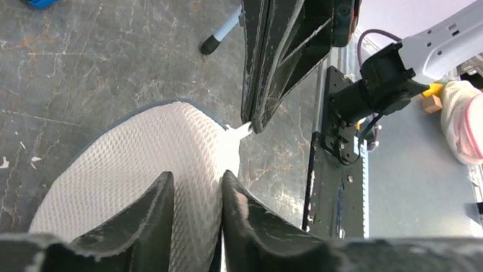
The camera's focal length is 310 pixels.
<question>Is the tool tip left of the fabric at (171, 139)? Reply YES or NO.</question>
<answer>NO</answer>
<question>How far ahead along the tool axis is the fabric at (171, 139) from the TCP? Roughly is fine. Don't use digits.</question>
<answer>Two centimetres</answer>
